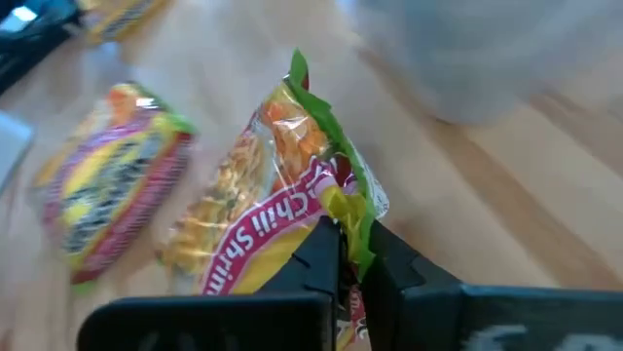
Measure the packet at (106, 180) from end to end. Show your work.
Actual span: about 12.1 cm
Edges: (54, 242), (169, 108)
Span in the image = sqrt((169 - 54)^2 + (242 - 108)^2) = 177 px
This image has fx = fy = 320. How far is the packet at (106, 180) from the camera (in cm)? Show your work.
Depth = focal length * actual span / span in the image = 320 * 12.1 / 177 = 21.9 cm
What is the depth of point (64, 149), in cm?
23.7
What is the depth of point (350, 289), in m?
0.091
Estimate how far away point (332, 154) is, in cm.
11.2
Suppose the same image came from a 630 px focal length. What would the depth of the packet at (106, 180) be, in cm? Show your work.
Depth = focal length * actual span / span in the image = 630 * 12.1 / 177 = 43.1 cm
